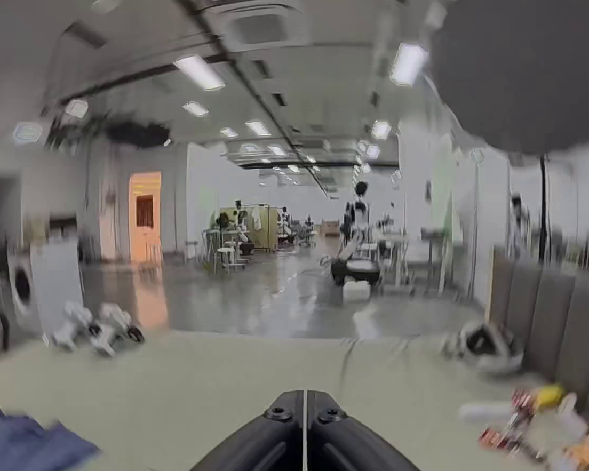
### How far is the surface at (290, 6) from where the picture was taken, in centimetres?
It's about 271.6 cm away.

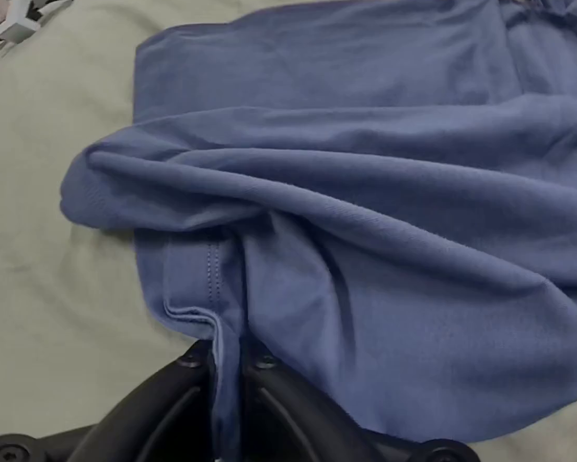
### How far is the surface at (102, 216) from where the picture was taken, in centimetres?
It's about 11.4 cm away.

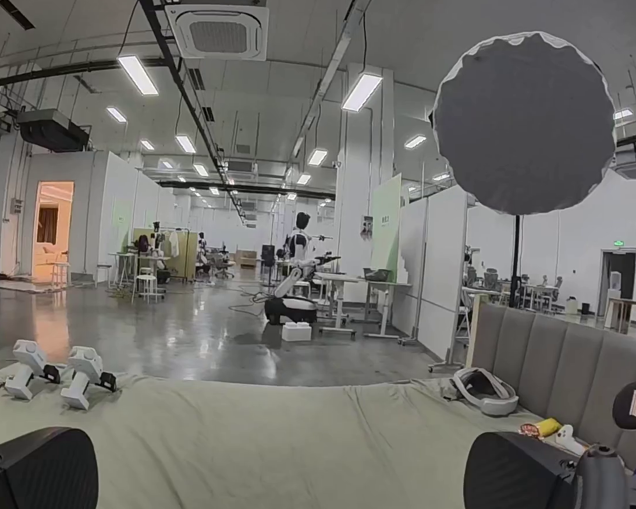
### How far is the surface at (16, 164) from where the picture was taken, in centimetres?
It's about 513.5 cm away.

